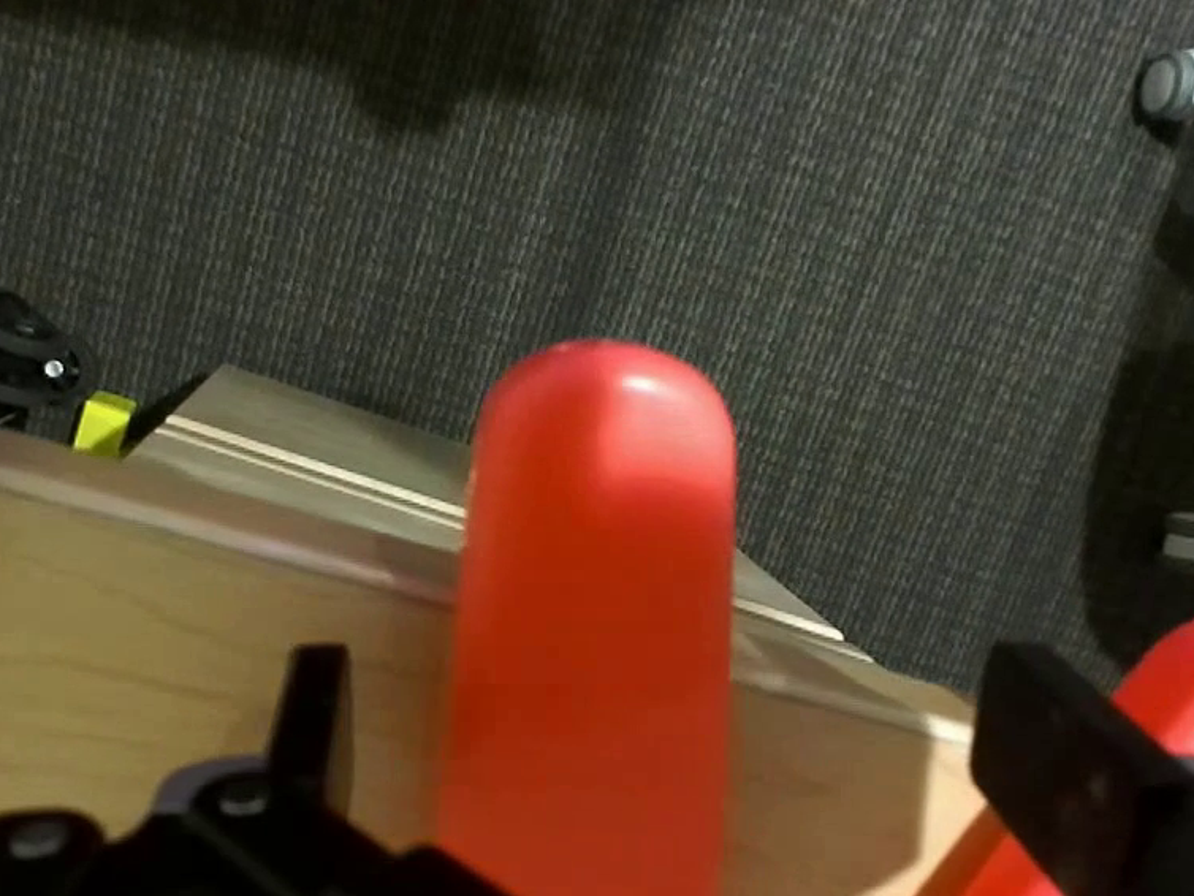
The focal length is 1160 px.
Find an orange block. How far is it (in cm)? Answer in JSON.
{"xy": [597, 664], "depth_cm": 15.9}
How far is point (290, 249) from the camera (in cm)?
91.9
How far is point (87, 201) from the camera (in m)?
0.90
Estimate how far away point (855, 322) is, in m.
0.97
